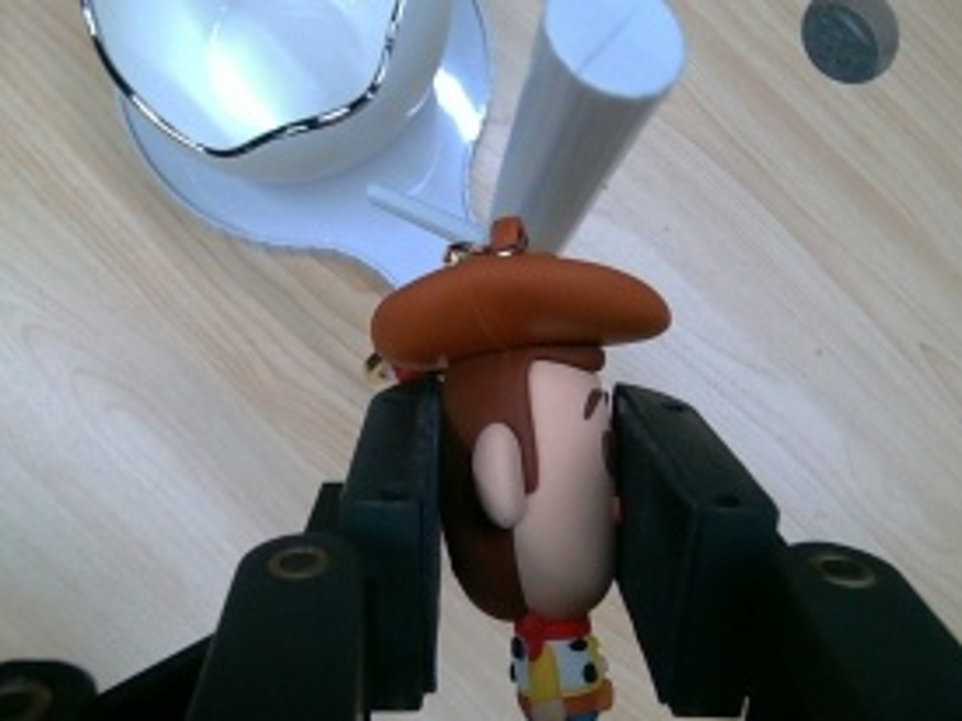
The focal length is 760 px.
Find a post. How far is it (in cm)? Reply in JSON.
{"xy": [582, 113], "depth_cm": 10.6}
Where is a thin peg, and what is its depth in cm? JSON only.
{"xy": [425, 215], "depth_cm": 22.9}
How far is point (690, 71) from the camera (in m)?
0.365
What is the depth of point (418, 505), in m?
0.077
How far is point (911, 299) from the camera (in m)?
0.369
